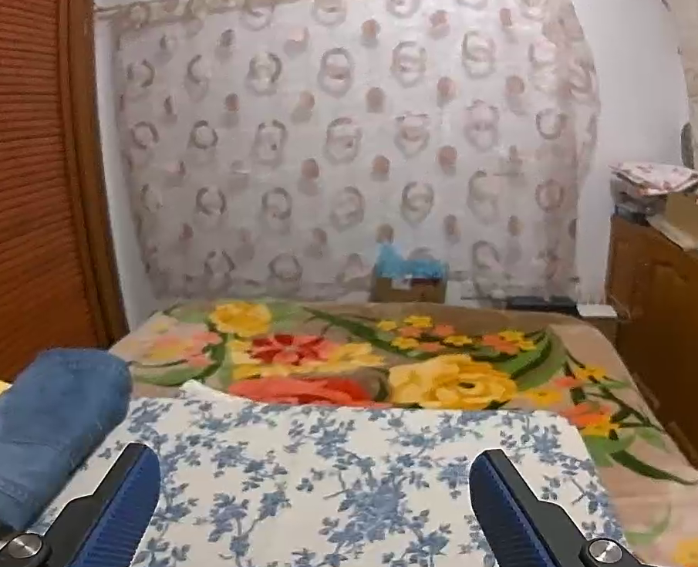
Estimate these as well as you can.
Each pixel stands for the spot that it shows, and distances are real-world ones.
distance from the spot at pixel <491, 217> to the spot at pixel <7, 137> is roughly 188.2 cm
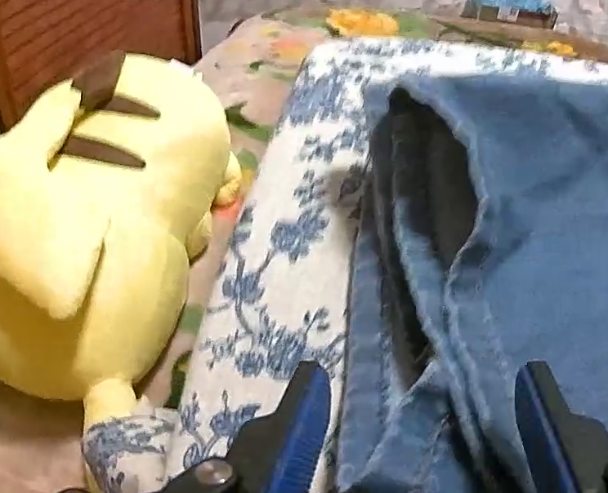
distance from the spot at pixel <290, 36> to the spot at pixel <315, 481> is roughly 117.2 cm
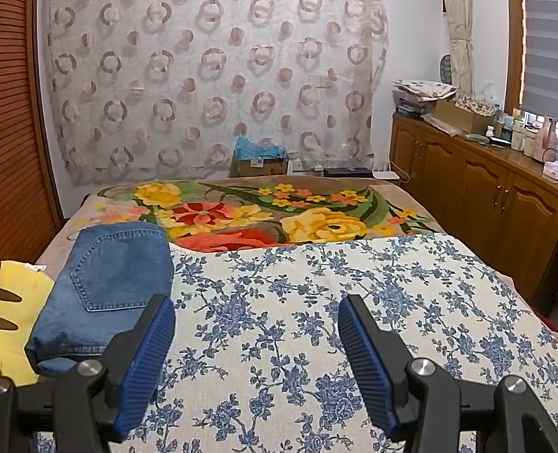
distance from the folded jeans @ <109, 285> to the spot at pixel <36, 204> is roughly 90.6 cm
